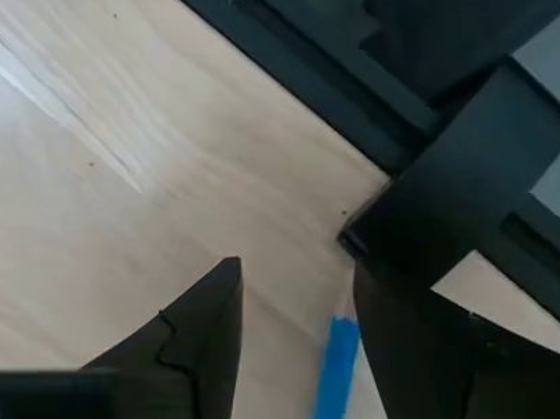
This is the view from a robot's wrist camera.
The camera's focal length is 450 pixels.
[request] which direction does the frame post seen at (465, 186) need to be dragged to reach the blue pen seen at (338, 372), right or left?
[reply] Left
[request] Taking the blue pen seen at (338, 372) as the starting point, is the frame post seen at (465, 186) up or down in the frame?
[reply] Up
